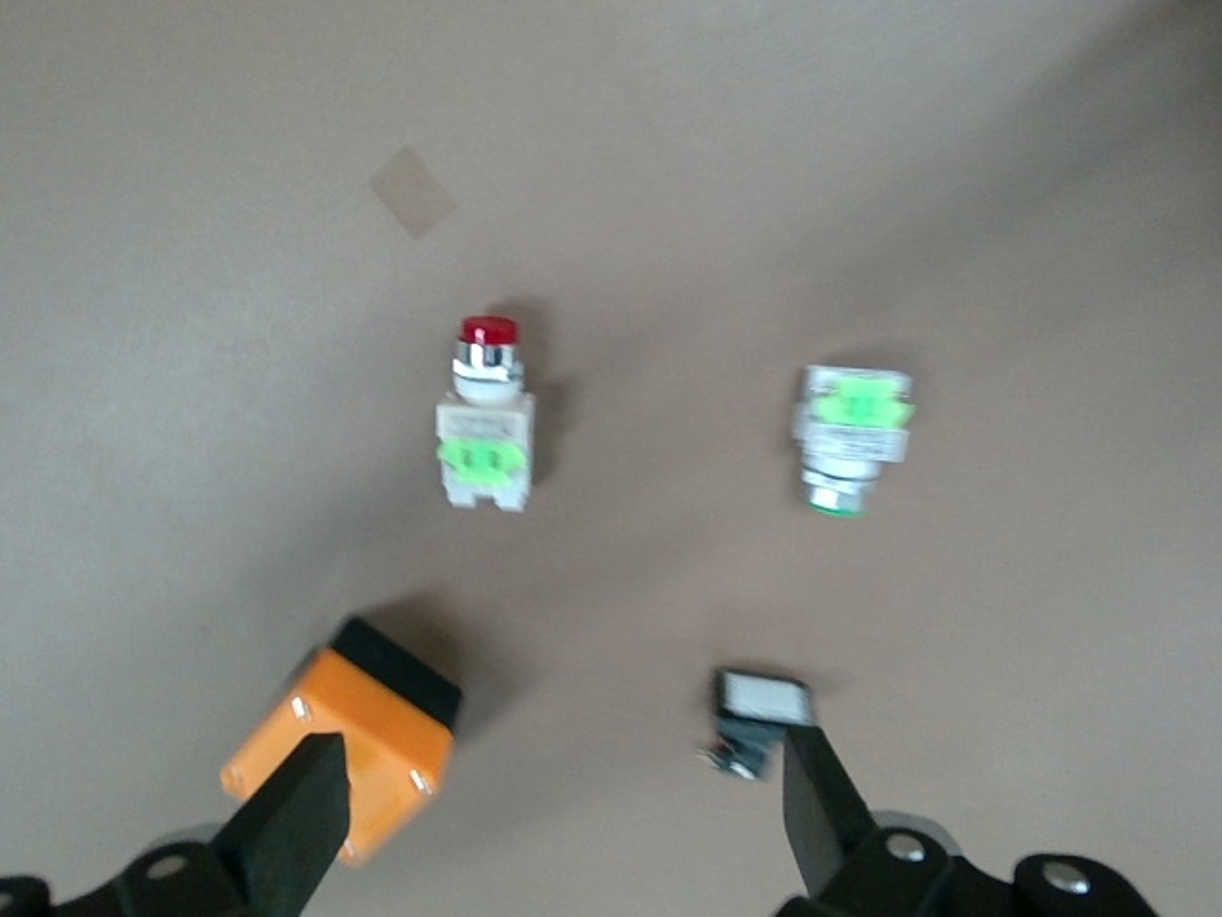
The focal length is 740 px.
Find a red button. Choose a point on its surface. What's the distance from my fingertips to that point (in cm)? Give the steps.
Where the fingertips would meet: at (570, 746), depth: about 16.4 cm
Red button: at (482, 329), depth: about 30.1 cm
Forward = object depth - fingertip depth = 30.1 - 16.4 = 13.7 cm
Right of the fingertips: about -4.4 cm
Down from the fingertips: about -11.8 cm
Straight-line distance = sqrt(forward^2 + right^2 + down^2) = sqrt(13.7^2 + (-4.4)^2 + (-11.8)^2) = 18.6 cm
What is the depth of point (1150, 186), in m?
0.294
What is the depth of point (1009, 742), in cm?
40.4
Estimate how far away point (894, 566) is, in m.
0.363
